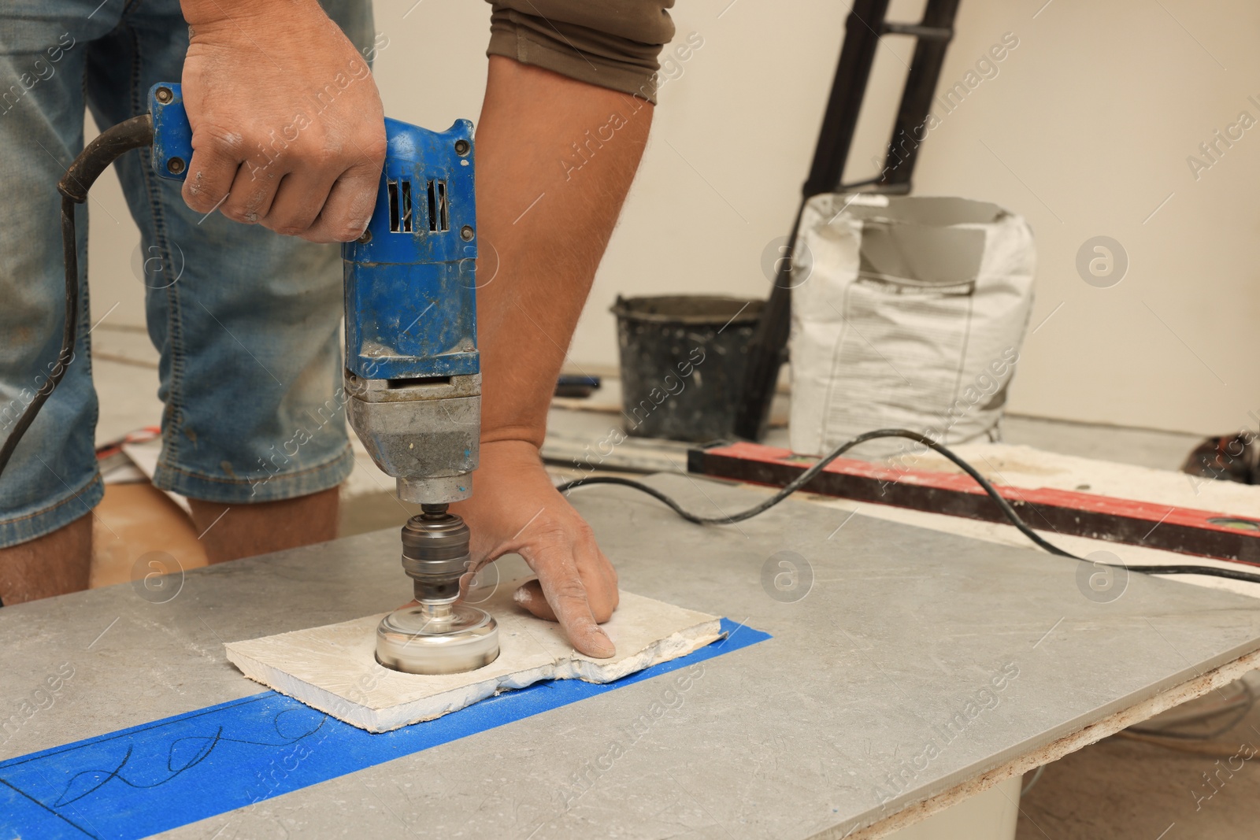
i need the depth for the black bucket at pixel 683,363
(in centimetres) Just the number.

250.7

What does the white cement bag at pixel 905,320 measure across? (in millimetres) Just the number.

374

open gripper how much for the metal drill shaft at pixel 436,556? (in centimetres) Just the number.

4.1

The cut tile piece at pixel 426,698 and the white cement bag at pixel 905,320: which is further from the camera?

white cement bag

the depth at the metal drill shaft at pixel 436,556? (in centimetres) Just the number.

96.8

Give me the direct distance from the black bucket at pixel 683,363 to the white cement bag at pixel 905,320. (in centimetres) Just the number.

55.2

